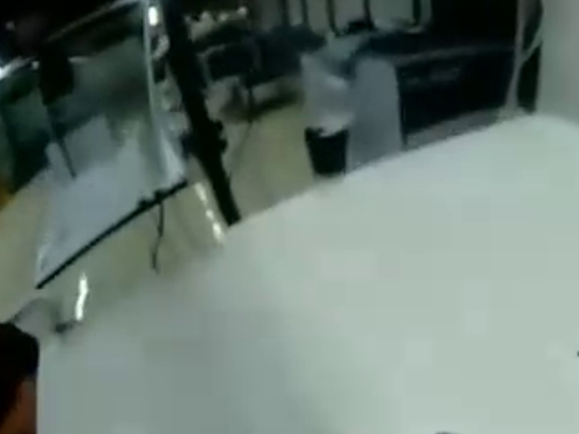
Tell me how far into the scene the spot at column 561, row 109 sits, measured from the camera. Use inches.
The spot at column 561, row 109 sits about 78.4 in away.

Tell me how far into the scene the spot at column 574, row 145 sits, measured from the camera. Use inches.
The spot at column 574, row 145 sits about 24.2 in away.

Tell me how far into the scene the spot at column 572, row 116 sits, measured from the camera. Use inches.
The spot at column 572, row 116 sits about 76.1 in away.

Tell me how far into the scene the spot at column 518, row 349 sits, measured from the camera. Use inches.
The spot at column 518, row 349 sits about 11.3 in away.

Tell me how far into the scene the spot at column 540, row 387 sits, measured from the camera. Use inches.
The spot at column 540, row 387 sits about 9.8 in away.

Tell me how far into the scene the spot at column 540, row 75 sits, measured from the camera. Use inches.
The spot at column 540, row 75 sits about 80.7 in away.

